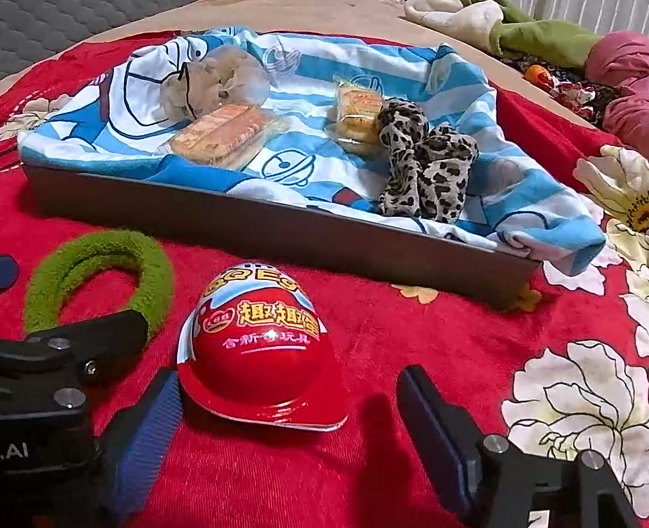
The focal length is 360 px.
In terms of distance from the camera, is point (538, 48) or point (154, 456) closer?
point (154, 456)

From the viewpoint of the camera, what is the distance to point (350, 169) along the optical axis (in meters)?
0.229

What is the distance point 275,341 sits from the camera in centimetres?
10.0

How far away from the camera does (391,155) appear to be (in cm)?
20.5

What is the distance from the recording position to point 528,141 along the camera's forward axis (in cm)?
28.8

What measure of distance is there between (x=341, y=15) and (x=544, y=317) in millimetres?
856

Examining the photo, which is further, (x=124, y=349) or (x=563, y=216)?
(x=563, y=216)

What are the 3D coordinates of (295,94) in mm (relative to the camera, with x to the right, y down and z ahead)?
(-24, -157, 309)

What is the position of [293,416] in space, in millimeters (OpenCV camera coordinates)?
(-8, 44, 98)

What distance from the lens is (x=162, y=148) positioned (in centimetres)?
19.1

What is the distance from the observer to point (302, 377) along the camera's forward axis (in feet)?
0.333

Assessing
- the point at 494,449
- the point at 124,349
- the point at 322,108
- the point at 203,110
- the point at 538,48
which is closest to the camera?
the point at 494,449

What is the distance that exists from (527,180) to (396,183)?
7.4cm

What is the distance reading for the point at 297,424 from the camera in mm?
96

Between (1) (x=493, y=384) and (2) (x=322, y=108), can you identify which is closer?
(1) (x=493, y=384)

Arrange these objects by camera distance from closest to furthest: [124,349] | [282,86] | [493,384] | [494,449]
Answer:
[494,449] < [124,349] < [493,384] < [282,86]

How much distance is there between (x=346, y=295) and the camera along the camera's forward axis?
0.161 metres

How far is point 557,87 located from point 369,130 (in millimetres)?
590

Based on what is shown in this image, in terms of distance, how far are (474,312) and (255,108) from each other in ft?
0.620

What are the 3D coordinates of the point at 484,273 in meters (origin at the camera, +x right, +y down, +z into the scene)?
(0.076, 0.004, 0.160)

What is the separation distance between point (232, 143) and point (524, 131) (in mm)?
266

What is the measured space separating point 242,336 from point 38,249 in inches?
5.85

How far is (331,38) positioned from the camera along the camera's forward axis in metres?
0.309
